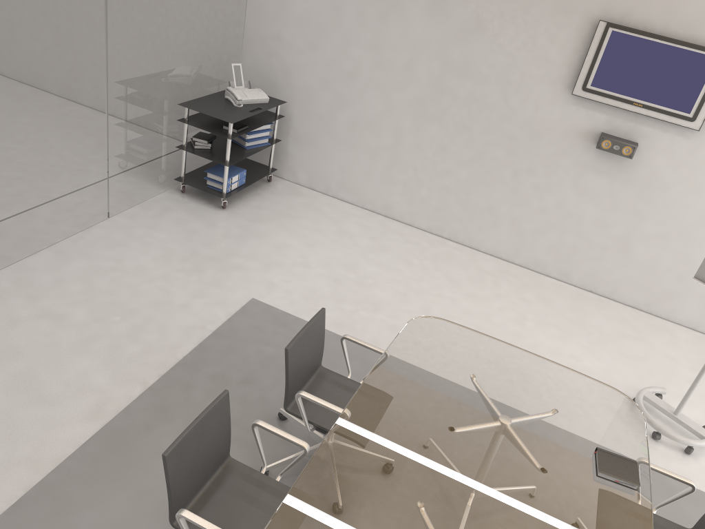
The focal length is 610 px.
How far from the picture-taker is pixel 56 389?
3.46m

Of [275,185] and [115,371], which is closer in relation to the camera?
[115,371]

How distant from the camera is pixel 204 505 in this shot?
2532 millimetres

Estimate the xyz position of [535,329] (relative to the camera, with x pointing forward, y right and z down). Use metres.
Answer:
(4.98, 1.49, 0.53)

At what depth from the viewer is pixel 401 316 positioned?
4.76m

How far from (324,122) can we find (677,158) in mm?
3179

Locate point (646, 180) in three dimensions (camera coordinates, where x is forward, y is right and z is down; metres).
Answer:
(5.14, 2.48, -0.70)

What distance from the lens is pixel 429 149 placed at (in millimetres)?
5772

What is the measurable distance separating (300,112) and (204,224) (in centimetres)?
161

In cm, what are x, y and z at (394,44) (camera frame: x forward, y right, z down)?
(550, 38, -198)

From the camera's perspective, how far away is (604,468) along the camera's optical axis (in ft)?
8.90

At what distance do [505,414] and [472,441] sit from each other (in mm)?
288

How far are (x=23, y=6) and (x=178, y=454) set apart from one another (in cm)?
298

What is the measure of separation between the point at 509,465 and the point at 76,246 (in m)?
3.63

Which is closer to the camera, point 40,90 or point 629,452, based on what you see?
point 629,452

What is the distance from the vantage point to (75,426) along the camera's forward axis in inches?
129

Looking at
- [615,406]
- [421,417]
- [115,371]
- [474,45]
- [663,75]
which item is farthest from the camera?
[474,45]

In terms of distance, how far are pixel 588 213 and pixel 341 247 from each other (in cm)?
222

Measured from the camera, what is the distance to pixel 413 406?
2857 millimetres

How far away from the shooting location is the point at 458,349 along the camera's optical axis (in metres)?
3.30

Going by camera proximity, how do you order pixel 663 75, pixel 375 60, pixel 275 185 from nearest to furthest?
pixel 663 75 → pixel 375 60 → pixel 275 185

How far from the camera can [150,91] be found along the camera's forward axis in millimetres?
5054
